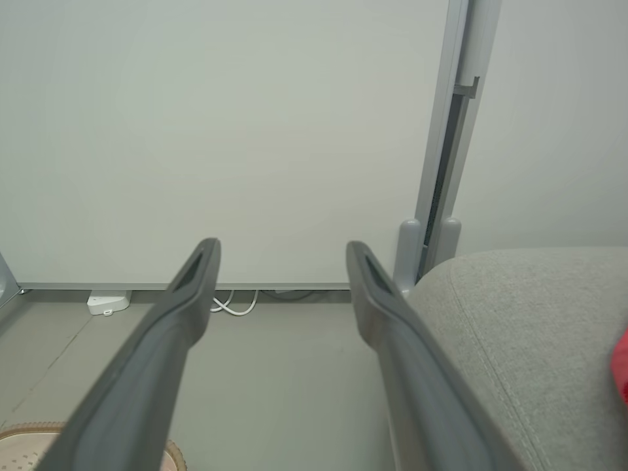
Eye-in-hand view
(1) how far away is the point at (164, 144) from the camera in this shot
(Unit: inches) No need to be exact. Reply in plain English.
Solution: From where the picture was taken, the point at (164, 144) is about 22 in away.
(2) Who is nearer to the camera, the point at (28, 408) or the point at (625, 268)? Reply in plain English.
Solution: Comparing the point at (28, 408) with the point at (625, 268), the nearer to the camera is the point at (625, 268).
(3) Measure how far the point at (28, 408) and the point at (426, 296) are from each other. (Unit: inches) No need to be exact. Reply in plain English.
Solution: The segment joining the point at (28, 408) and the point at (426, 296) has a length of 28 in.
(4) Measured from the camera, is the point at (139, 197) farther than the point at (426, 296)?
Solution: yes
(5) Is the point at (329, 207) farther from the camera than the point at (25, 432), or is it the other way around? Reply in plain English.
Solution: Between the point at (329, 207) and the point at (25, 432), the object deeper in the scene is the point at (329, 207).
